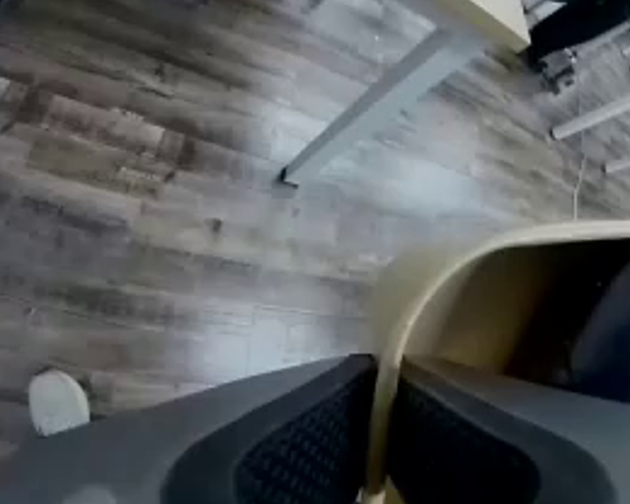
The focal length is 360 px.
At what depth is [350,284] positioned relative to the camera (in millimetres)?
1032

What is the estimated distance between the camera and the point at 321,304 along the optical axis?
3.248 ft

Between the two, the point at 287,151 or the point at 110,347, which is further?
the point at 287,151

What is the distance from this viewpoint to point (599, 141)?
1.932 m

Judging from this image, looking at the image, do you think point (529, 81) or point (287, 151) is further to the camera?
point (529, 81)

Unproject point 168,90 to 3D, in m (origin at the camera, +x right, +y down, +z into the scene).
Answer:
(-0.402, -0.413, 0.888)

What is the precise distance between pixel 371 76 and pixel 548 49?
1252mm

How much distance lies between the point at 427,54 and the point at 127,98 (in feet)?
2.510

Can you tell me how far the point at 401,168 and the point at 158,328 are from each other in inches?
33.79

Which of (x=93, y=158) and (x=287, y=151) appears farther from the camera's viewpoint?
(x=287, y=151)

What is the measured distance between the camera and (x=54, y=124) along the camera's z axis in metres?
0.765

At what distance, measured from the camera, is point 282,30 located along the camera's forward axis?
3.452ft

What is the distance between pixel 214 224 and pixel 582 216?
183.2cm

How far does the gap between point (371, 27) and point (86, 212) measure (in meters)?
1.155

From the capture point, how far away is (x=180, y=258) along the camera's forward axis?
861mm

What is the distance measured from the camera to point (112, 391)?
0.764 metres

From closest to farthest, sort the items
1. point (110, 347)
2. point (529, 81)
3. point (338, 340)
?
point (110, 347) → point (338, 340) → point (529, 81)

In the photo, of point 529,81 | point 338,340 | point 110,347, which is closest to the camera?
point 110,347

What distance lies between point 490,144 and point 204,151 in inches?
45.89

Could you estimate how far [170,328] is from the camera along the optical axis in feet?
2.729

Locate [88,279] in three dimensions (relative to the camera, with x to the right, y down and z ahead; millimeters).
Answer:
(-500, 76, 772)

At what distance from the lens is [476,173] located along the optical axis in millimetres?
1325

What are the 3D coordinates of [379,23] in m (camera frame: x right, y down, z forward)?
(0.239, -0.898, 1.236)
